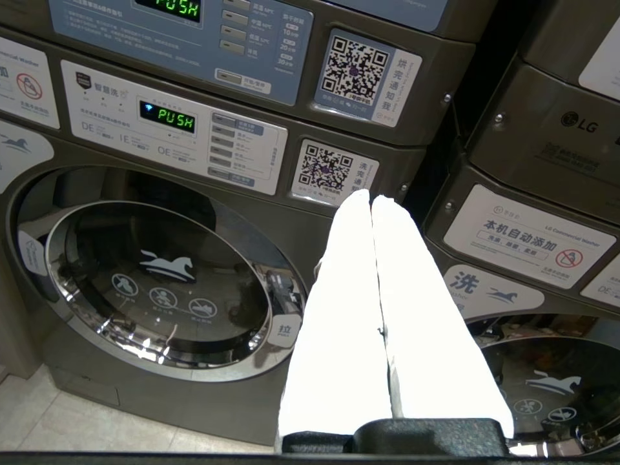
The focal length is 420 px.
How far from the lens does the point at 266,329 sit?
0.818m

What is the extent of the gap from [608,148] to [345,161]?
299 mm

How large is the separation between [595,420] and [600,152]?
635 millimetres

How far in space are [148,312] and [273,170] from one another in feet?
1.518

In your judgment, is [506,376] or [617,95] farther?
[506,376]

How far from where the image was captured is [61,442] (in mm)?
1095

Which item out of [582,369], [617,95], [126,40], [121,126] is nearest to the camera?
[617,95]

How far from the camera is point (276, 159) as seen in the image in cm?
55.2

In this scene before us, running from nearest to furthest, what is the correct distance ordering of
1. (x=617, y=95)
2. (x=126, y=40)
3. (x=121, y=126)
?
(x=617, y=95)
(x=126, y=40)
(x=121, y=126)

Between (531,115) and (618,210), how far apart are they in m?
0.167

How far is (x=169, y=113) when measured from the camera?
0.534 meters

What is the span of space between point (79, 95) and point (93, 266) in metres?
0.362

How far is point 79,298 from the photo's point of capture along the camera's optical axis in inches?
33.80

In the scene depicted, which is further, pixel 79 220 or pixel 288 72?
pixel 79 220

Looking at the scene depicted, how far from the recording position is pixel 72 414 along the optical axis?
1.153 metres

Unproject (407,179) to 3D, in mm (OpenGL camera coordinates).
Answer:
(130, 71, -567)

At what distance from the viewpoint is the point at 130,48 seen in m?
0.490

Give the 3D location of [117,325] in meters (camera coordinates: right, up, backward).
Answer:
(-0.399, -0.193, -0.892)

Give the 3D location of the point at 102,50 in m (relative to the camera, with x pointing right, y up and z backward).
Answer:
(-0.238, 0.209, -0.498)

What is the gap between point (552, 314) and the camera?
0.636 m

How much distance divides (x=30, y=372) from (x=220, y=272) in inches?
31.93

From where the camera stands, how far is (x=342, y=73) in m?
0.468

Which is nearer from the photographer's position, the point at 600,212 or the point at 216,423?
the point at 600,212
